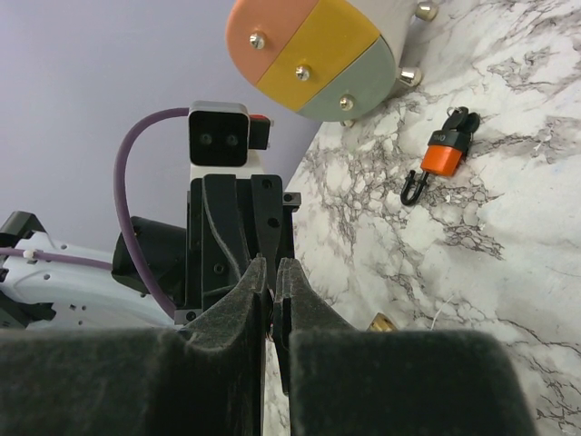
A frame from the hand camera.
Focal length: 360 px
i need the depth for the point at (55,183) 0.727 meters
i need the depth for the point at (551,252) 0.242 meters
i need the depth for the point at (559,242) 0.240 meters
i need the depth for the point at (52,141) 0.698 meters
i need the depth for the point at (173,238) 0.297 meters
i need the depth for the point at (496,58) 0.370 meters
